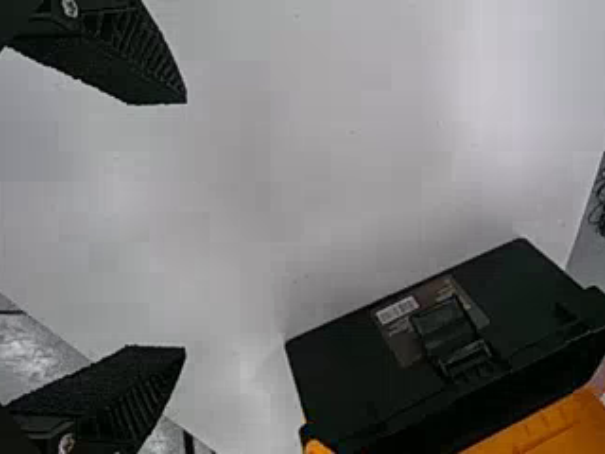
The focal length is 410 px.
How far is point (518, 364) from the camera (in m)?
0.400
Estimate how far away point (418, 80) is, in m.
0.324
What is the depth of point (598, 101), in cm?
41.8
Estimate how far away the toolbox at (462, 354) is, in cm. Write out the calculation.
True size ≈ 33.2 cm
Endpoints: (308, 424), (601, 293)
Apparent size = √((601 - 308)² + (424 - 293)²) = 321 px
Depth = focal length × true size / apparent size = 410 × 33.2 / 321 = 42.4 cm
